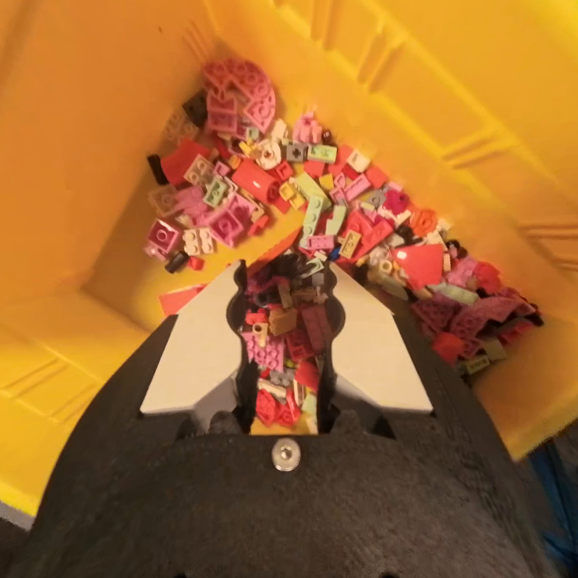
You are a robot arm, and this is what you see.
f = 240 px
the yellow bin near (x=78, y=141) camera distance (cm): 10.9
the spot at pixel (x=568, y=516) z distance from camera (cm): 104.2
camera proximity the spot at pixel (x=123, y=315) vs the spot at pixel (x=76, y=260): spot at pixel (x=76, y=260)
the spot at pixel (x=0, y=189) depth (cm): 9.7
